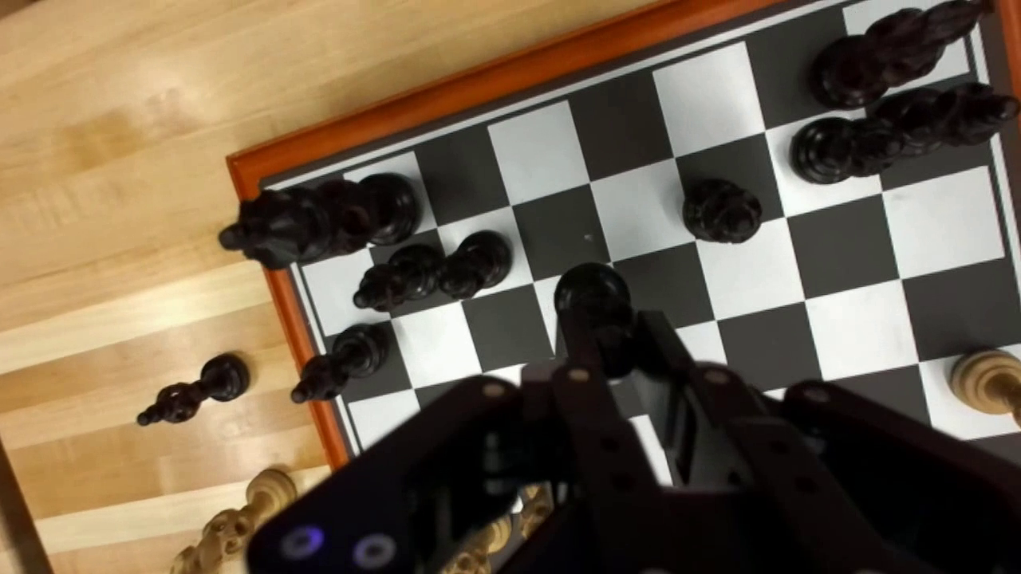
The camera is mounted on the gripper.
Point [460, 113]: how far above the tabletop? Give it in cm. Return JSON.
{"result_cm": 1.7}
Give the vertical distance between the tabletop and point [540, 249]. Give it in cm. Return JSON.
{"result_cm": 1.7}
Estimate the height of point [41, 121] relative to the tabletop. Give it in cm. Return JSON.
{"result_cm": 0.0}
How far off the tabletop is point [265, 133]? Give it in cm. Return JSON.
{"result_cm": 0.0}
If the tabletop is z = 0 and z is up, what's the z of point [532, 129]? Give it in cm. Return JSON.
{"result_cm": 1.7}
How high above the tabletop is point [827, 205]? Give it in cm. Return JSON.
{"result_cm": 1.8}
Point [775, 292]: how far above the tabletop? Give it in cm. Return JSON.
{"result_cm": 1.8}
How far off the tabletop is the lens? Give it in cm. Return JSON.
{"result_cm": 30.0}
